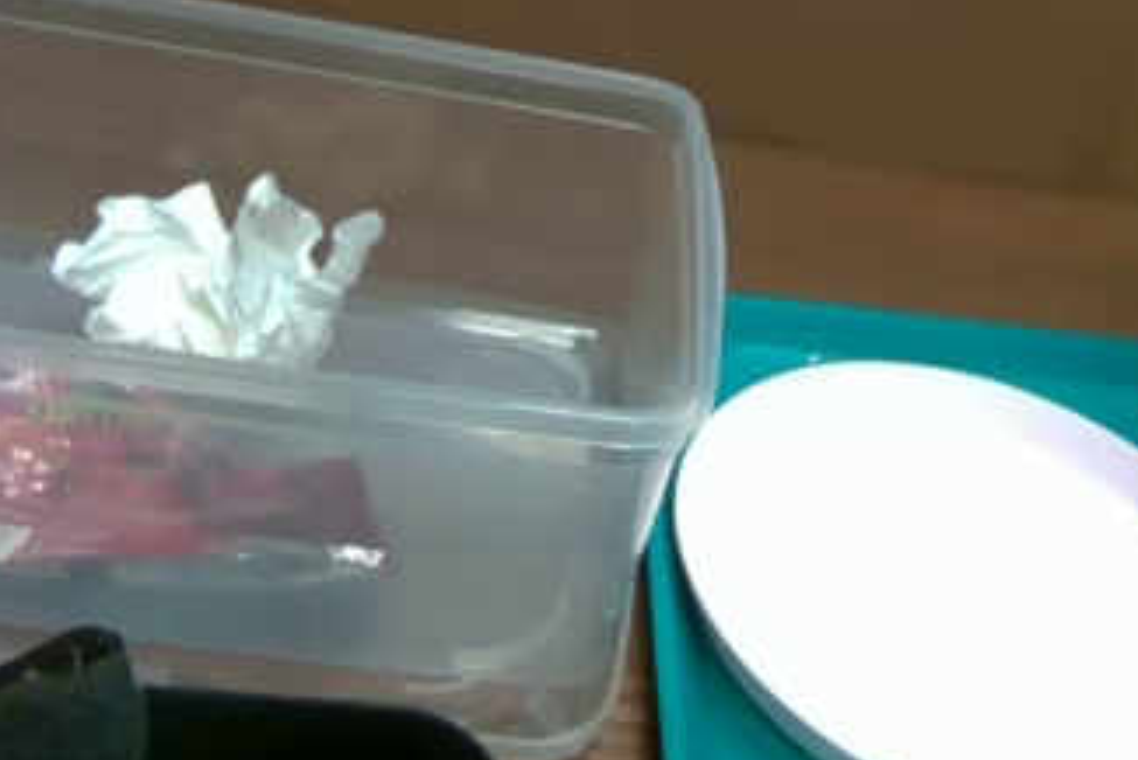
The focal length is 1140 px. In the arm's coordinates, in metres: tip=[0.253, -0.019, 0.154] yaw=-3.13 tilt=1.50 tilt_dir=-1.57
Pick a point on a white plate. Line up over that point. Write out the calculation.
White plate: at (985, 600)
Spot straight below the gripper: below the image
Gap right in the image: about 0.122 m
Gap up in the image: about 0.183 m
Image right, in the arm's axes = (cos(yaw), sin(yaw)) = (cos(-3.13), sin(-3.13)) = (-1.000, -0.012)
Image up, in the arm's axes = (-sin(yaw), cos(yaw)) = (0.012, -1.000)
Move = gap right * image right + gap up * image up = 0.122 * (-1.000, -0.012) + 0.183 * (0.012, -1.000) = (-0.120, -0.184) m
Target = tip + move = (0.253, -0.019) + (-0.120, -0.184) = (0.133, -0.203) m
Distance to move = sqrt((-0.120)^2 + (-0.184)^2) = 0.220 m
Lined up before the move (within 0.02 m)? 0.220 >= 0.02, so no
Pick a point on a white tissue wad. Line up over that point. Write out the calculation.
White tissue wad: at (201, 288)
Spot straight below the gripper: below the image
Gap right in the image: about -0.120 m
Gap up in the image: about 0.218 m
Image right, in the arm's axes = (cos(yaw), sin(yaw)) = (cos(-3.13), sin(-3.13)) = (-1.000, -0.012)
Image up, in the arm's axes = (-sin(yaw), cos(yaw)) = (0.012, -1.000)
Move = gap right * image right + gap up * image up = -0.120 * (-1.000, -0.012) + 0.218 * (0.012, -1.000) = (0.123, -0.217) m
Target = tip + move = (0.253, -0.019) + (0.123, -0.217) = (0.376, -0.236) m
Distance to move = sqrt(0.123^2 + (-0.217)^2) = 0.249 m
Lined up before the move (within 0.02 m)? 0.249 >= 0.02, so no
